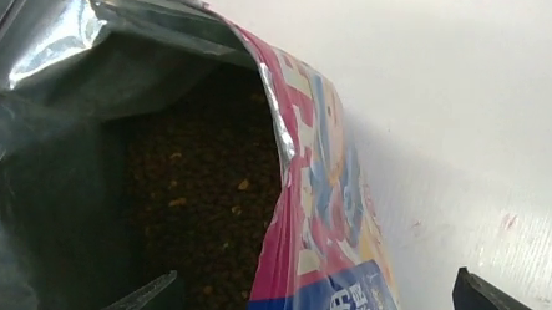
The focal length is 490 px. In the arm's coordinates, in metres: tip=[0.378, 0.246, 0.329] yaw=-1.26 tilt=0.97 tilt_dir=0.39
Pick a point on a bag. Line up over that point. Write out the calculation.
Bag: pixel (70, 50)
Where the gripper would land: (338, 280)
Offset right in the image ≈ -0.108 m
Offset up in the image ≈ 0.095 m
Image right, in the arm's axes = (cos(yaw), sin(yaw)) = (cos(-1.26), sin(-1.26)) = (0.306, -0.952)
Image up, in the arm's axes = (-sin(yaw), cos(yaw)) = (0.952, 0.306)
Move = offset right × image right + offset up × image up = -0.108 × (0.306, -0.952) + 0.095 × (0.952, 0.306) = (0.057, 0.132) m
Target = tip + move = (0.378, 0.246) + (0.057, 0.132) = (0.435, 0.378) m
Length of the move = √(0.057² + 0.132²) = 0.144 m
Lined up already (within 0.02 m)? 0.144 ≥ 0.02, so no
